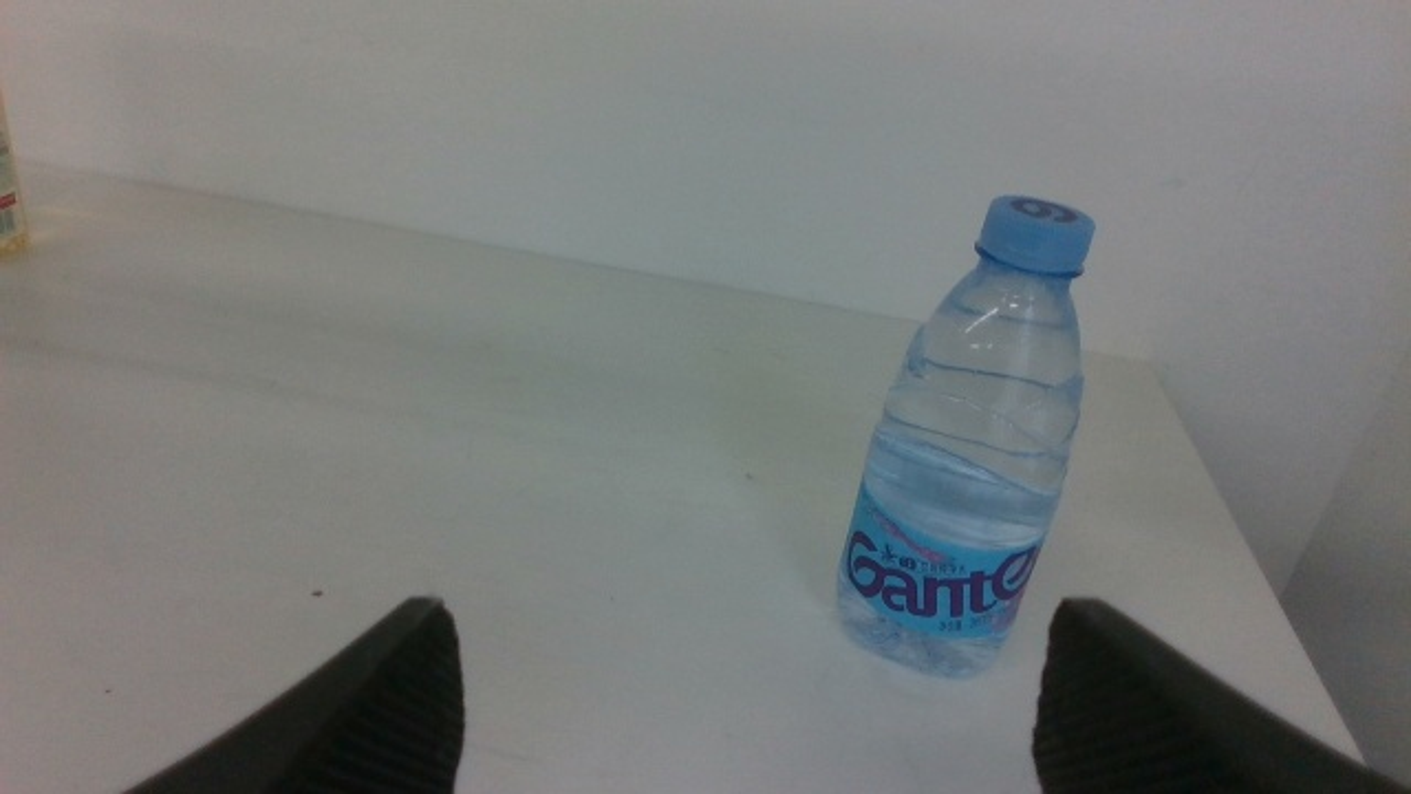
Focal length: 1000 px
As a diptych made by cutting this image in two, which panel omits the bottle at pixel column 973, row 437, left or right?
left

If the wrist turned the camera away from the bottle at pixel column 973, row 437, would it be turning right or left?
left

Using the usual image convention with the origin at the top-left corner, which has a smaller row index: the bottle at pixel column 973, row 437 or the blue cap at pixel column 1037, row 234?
the blue cap

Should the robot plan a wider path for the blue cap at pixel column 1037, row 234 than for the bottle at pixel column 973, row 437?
no

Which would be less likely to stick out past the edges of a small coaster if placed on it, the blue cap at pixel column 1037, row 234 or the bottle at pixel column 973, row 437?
the blue cap

